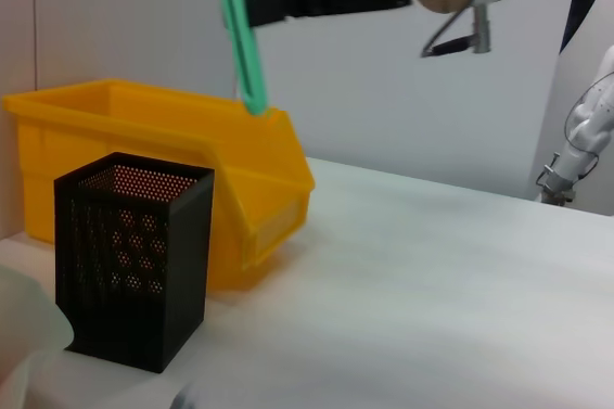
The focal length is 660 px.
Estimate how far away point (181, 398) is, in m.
0.355
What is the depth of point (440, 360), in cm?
44.0
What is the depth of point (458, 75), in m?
0.833
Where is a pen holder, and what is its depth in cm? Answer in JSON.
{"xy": [132, 214], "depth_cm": 36.5}
